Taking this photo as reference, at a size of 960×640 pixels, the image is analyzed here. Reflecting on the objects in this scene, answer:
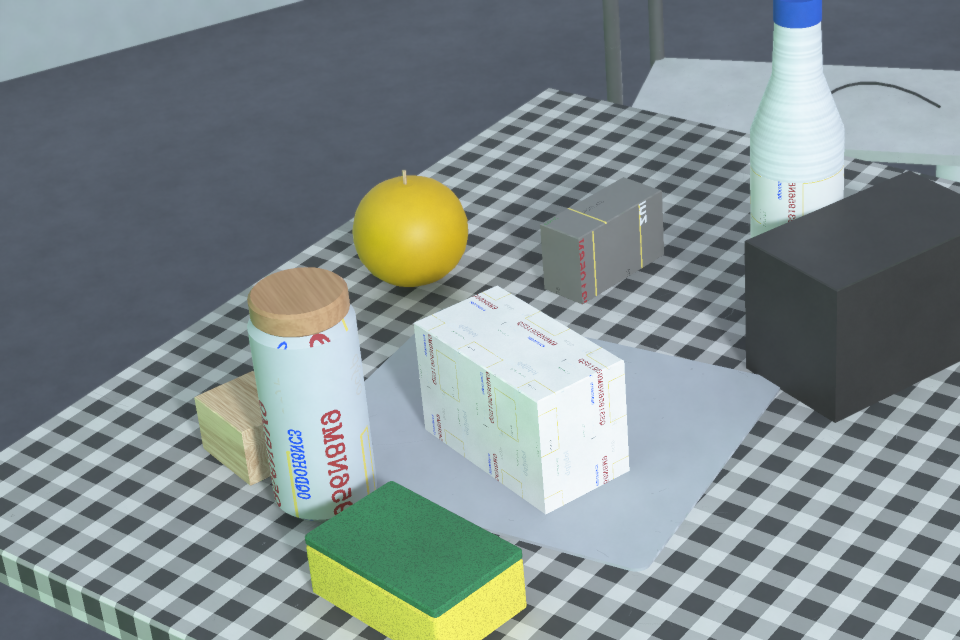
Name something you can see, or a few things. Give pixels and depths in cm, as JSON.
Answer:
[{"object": "sponge", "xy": [415, 568], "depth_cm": 108.7}]

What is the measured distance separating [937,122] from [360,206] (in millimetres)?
1494

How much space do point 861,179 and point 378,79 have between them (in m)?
2.174

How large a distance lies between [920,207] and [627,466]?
256mm

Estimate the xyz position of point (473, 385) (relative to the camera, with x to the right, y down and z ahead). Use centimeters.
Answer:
(-0.4, 3.9, 119.7)

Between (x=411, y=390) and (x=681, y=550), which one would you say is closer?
(x=681, y=550)

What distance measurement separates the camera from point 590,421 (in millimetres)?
1176

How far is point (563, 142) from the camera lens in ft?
5.290

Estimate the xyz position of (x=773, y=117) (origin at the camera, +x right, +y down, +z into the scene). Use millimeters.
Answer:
(185, -127, 1266)

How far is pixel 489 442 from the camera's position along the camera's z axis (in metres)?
1.207

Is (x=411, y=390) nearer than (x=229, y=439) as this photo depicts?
No

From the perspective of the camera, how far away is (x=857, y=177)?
1.522 metres

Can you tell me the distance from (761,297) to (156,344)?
173.9 centimetres

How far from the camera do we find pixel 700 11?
376.9 centimetres

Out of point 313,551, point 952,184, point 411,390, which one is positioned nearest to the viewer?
point 313,551

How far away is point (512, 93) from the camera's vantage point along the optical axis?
11.548ft

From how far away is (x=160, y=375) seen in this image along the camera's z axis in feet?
4.447

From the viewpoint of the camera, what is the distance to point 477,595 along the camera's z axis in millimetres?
1076
